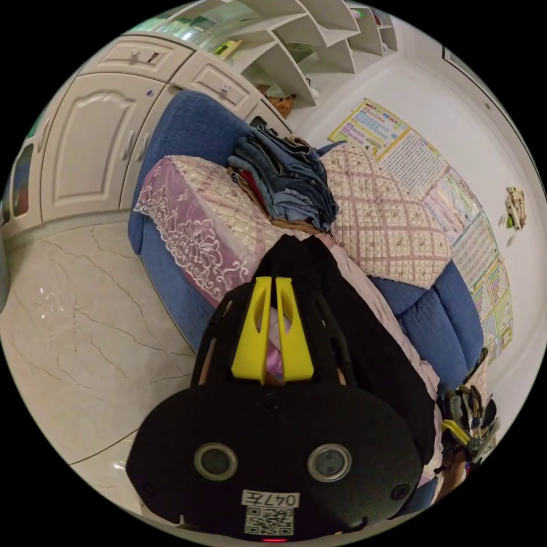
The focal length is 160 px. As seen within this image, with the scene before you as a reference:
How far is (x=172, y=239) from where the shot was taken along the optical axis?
0.399m

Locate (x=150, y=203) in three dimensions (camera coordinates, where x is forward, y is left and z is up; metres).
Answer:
(0.417, 0.440, 0.264)

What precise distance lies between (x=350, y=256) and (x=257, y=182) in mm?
828

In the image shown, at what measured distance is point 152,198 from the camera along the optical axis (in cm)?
41.0

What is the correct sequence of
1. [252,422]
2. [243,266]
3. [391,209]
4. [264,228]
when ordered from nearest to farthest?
[252,422] < [243,266] < [264,228] < [391,209]

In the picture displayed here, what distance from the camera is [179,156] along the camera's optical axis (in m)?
0.420

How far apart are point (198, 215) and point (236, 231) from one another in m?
0.117

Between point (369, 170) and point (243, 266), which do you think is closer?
point (243, 266)

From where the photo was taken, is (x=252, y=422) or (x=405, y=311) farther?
(x=405, y=311)

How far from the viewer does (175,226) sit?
1.298 ft

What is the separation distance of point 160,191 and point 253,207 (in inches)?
13.37

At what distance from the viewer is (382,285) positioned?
3.378ft

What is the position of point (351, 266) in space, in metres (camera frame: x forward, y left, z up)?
(0.960, -0.477, 0.083)

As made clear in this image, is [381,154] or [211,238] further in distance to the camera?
[381,154]

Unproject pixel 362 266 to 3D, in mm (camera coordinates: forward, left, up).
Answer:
(1060, -616, 97)

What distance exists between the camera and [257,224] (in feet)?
1.679

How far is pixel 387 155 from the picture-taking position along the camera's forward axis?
124.5 centimetres

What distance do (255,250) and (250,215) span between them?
19.1 cm

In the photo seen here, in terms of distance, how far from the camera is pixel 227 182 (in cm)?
57.6

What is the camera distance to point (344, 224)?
103.2cm

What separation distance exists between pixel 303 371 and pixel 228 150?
34.46 inches

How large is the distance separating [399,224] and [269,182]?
1.001 metres

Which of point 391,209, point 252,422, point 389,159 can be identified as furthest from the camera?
point 389,159
